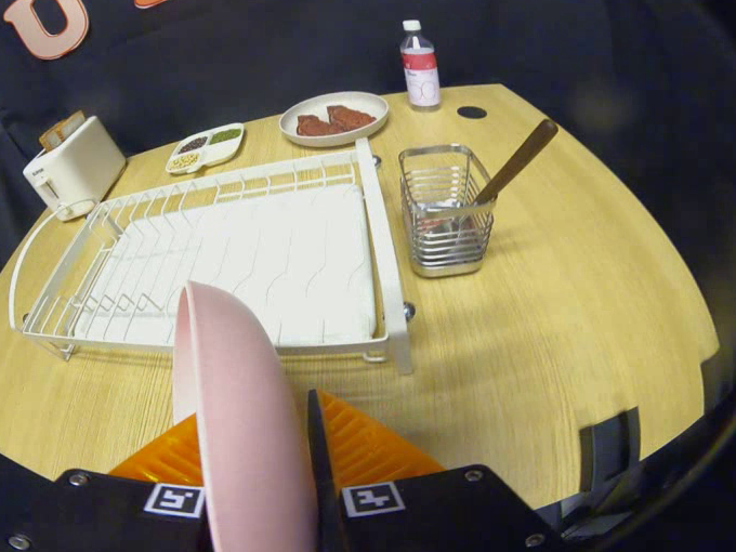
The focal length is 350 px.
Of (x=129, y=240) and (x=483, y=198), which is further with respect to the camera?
(x=129, y=240)

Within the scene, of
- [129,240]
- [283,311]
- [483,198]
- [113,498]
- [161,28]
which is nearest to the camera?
[113,498]

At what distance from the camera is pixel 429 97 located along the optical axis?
0.519m

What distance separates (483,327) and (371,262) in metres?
0.125

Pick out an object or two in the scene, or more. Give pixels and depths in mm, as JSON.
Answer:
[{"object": "table", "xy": [548, 325], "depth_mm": 268}, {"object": "basket", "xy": [444, 211], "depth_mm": 250}, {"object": "dish rack", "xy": [222, 259], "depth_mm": 359}]

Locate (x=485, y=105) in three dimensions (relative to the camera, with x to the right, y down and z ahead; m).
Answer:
(0.228, -0.328, 0.535)

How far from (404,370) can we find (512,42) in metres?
0.775

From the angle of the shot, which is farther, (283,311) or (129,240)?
(129,240)

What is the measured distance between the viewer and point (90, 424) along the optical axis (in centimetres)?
23.9

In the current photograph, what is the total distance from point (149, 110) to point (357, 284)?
72.7 cm

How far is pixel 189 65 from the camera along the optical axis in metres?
0.550

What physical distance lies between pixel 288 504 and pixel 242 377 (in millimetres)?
44

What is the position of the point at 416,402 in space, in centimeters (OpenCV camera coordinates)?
(4.0, 10.5, 24.6)

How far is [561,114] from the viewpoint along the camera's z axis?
27.46 inches

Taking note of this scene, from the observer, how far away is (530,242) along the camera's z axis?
32.5 cm

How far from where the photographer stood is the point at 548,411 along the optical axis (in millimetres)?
223

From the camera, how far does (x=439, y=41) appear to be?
569 millimetres

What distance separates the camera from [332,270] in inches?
12.98
